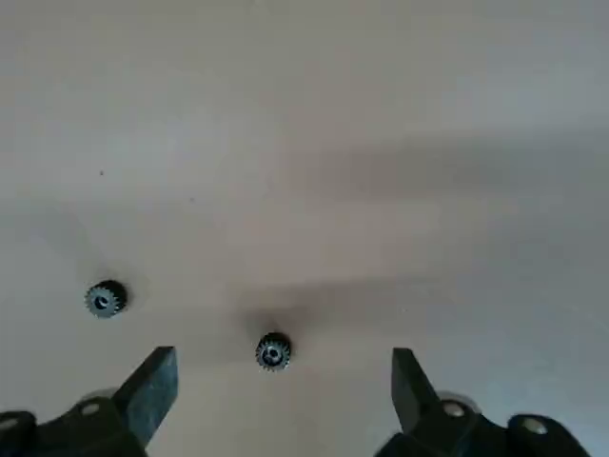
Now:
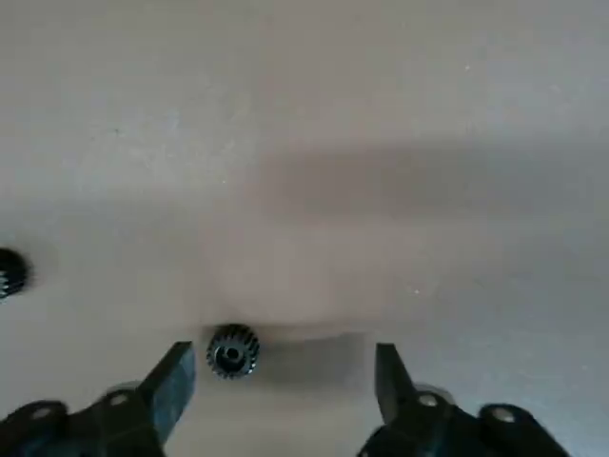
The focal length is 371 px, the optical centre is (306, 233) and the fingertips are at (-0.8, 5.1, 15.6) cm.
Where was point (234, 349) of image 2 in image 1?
[274, 350]
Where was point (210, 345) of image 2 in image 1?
[258, 346]
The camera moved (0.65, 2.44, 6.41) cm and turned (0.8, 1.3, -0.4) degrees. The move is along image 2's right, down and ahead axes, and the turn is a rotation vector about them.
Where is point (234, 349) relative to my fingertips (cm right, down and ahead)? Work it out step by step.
Match in image 1: (274, 350)
Lens distortion: small
Corrected for the turn = (274, 350) rotated by (-0.8, -1.3, 0.4) degrees = (264, 356)
Shift in x = 264 − 234 = 30 px
Pixels from centre = 264 − 306 = -42 px
Depth = (focal length × move right − pixels from centre × move ahead) ÷ shift = (371 × 0.65 − (-42) × 6.41) ÷ 30 = (241.15 − (-269.22)) ÷ 30 = 510.37 ÷ 30 = 17.0 cm
Right of the camera = (x − centre x) × depth ÷ focal length = (234 − 306) × 17.0 ÷ 371 = -3.3 cm
Down from the camera = (y − centre y) × depth ÷ focal length = (349 − 233) × 17.0 ÷ 371 = 5.3 cm
From the fingertips = (right, down, depth) − fingertips = (-3.3, 5.3, 17.0) − (-0.8, 5.1, 15.6) = (-2.5, 0.2, 1.4) cm
Would the fingertips close on that exact spot? maybe
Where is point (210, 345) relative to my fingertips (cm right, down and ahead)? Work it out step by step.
Match in image 1: (258, 346)
Lens distortion: small
Corrected for the turn = (258, 346) rotated by (-0.8, -1.3, 0.4) degrees = (248, 352)
Shift in x = 248 − 210 = 38 px
Pixels from centre = 248 − 306 = -58 px
Depth = (focal length × move right − pixels from centre × move ahead) ÷ shift = (371 × 0.65 − (-58) × 6.41) ÷ 38 = (241.15 − (-371.78)) ÷ 38 = 612.93 ÷ 38 = 16.1 cm
Right of the camera = (x − centre x) × depth ÷ focal length = (210 − 306) × 16.1 ÷ 371 = -4.2 cm
Down from the camera = (y − centre y) × depth ÷ focal length = (345 − 233) × 16.1 ÷ 371 = 4.9 cm
From the fingertips = (right, down, depth) − fingertips = (-4.2, 4.9, 16.1) − (-0.8, 5.1, 15.6) = (-3.4, -0.2, 0.5) cm
Would the fingertips close on that exact spot? maybe
